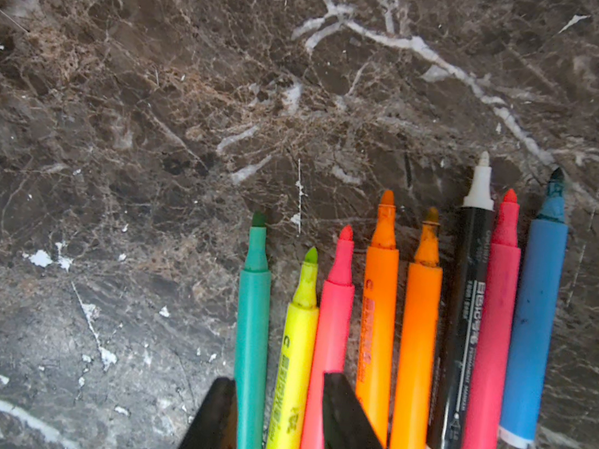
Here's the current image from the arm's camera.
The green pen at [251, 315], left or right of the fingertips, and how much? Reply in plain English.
Lining my fingers up with the green pen at [251, 315] takes a sideways move of 0.5 in left.
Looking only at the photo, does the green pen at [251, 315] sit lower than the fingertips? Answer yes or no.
No.
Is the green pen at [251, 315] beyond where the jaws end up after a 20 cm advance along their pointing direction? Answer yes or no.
No
